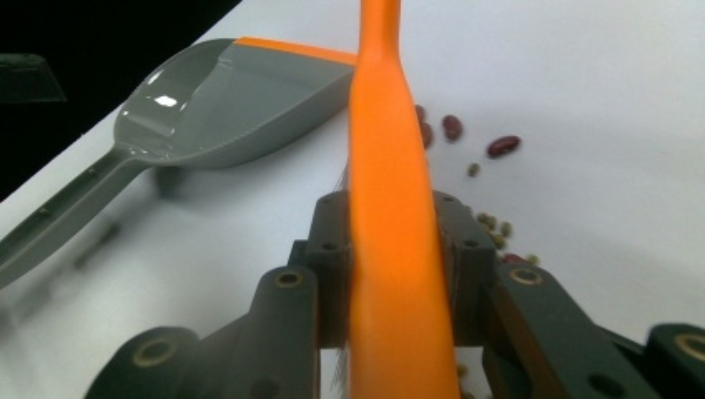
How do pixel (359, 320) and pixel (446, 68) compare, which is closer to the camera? Pixel (359, 320)
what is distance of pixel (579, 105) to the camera 16.5 centimeters
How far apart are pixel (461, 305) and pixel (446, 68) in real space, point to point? 17.2 centimeters
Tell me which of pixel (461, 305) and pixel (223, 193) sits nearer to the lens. Pixel (461, 305)
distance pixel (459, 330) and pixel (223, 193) 17.7 centimeters
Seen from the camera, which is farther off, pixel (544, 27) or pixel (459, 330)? Pixel (544, 27)
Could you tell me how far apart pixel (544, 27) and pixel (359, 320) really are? 20.9 centimeters
